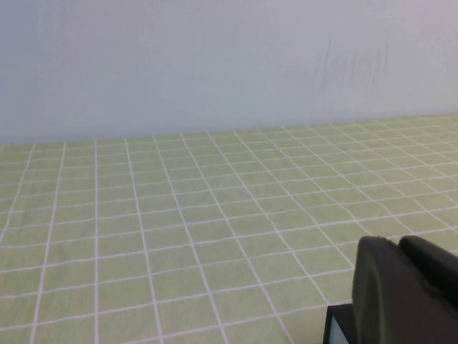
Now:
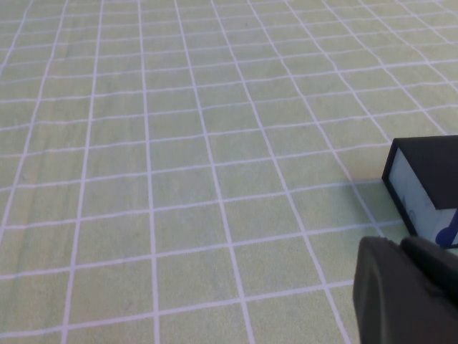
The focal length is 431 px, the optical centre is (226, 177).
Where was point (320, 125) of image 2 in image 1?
[264, 287]
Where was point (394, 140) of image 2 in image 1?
[329, 307]
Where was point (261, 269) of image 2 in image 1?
out of view
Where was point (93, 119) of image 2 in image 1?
[43, 291]
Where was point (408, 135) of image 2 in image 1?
[344, 295]
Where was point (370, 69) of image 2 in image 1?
[306, 228]
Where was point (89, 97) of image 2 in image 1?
[41, 267]
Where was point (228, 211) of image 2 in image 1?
out of view
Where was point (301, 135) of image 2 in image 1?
[247, 298]
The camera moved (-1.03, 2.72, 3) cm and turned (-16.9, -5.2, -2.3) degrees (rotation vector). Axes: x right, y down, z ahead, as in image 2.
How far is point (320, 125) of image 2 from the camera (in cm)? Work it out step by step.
In image 1: (264, 287)
Lens distortion: small
Corrected for the turn = (264, 287) rotated by (16.9, 5.2, 2.3) degrees = (300, 160)
Disparity in y = 160 - 125 = 35 px
Pixels from centre = 160 - 177 = -17 px
Depth = (focal length * move down - pixels from centre * move ahead) / disparity = (431 * 2.72 - (-17) * 3) / 35 = (1172.32 - (-51)) / 35 = 1223.32 / 35 = 35.0 cm
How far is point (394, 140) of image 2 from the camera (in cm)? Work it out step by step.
In image 1: (329, 307)
Lens distortion: small
Corrected for the turn = (329, 307) rotated by (16.9, 5.2, 2.3) degrees = (363, 182)
Disparity in y = 182 - 140 = 42 px
Pixels from centre = 182 - 177 = 5 px
Depth = (focal length * move down - pixels from centre * move ahead) / disparity = (431 * 2.72 - 5 * 3) / 42 = (1172.32 - 15) / 42 = 1157.32 / 42 = 27.6 cm
